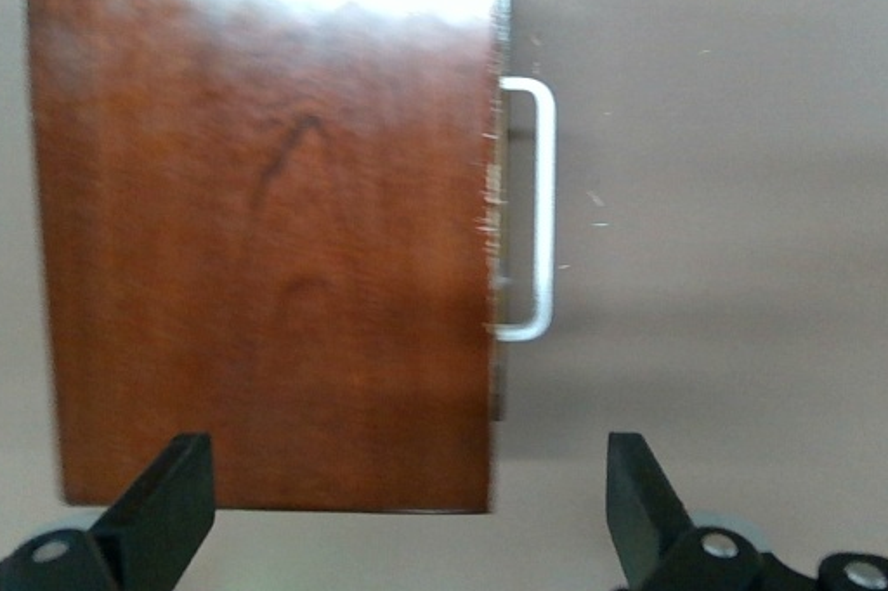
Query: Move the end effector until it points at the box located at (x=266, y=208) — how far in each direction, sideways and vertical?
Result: 3.7 inches to the left, 1.5 inches up
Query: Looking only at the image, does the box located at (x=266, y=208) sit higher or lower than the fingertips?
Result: higher
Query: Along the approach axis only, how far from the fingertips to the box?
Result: about 8.3 inches
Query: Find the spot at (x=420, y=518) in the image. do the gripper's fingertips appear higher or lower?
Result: higher
